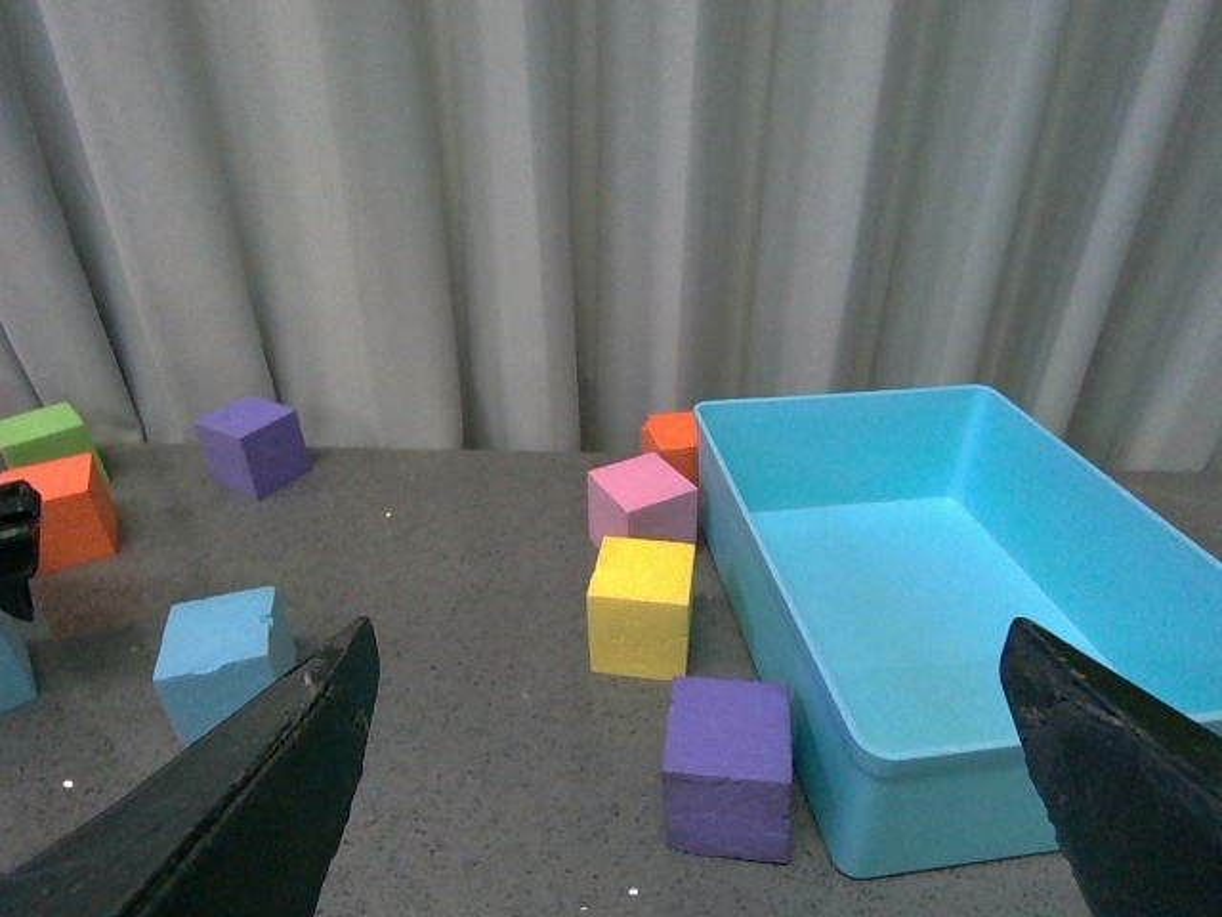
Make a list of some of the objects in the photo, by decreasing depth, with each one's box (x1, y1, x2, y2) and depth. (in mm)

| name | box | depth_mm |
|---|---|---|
| purple cube | [195, 397, 311, 501] | 621 |
| green cube | [0, 401, 101, 468] | 611 |
| orange cube | [642, 411, 699, 485] | 604 |
| light blue plastic bin | [695, 386, 1222, 879] | 564 |
| orange cube | [0, 453, 120, 575] | 543 |
| pink cube | [588, 453, 699, 546] | 524 |
| light blue cube | [0, 613, 36, 711] | 444 |
| yellow cube | [586, 537, 695, 680] | 436 |
| light blue cube | [153, 586, 296, 747] | 396 |
| purple cube | [663, 676, 792, 864] | 348 |

